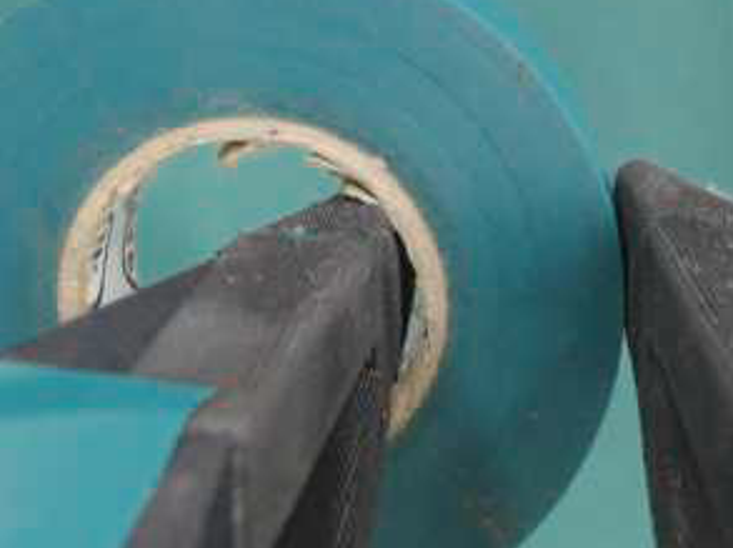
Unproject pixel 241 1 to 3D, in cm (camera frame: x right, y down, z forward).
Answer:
(-1.1, -2.4, 14.0)

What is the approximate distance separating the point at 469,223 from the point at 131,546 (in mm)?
71

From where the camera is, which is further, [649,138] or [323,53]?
[649,138]

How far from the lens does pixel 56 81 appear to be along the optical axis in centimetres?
14.4

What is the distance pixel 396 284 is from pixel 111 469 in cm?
5.8

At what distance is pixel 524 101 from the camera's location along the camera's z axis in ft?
0.463

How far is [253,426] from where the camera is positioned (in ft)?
0.309

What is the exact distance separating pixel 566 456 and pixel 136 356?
0.057 meters

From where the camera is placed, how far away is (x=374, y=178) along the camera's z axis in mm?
145

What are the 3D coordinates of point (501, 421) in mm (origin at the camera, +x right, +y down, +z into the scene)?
(13, 14, 153)

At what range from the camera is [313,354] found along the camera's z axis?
10.8 cm

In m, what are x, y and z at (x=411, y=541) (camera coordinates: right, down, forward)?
(0.004, 0.026, 0.159)

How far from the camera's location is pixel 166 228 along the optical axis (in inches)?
16.53

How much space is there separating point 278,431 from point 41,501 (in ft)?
0.063

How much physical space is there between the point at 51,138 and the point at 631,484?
0.292 m

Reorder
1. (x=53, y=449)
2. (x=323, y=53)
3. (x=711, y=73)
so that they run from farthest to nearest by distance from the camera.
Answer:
1. (x=711, y=73)
2. (x=323, y=53)
3. (x=53, y=449)

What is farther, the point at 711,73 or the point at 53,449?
the point at 711,73

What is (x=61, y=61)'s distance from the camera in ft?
0.470

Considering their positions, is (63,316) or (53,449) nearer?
(53,449)

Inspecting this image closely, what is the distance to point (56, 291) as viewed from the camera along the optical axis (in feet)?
0.497

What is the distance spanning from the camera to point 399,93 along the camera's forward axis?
0.465 feet

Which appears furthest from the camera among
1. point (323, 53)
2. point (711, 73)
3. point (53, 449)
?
point (711, 73)

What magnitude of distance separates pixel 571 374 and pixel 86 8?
0.056m
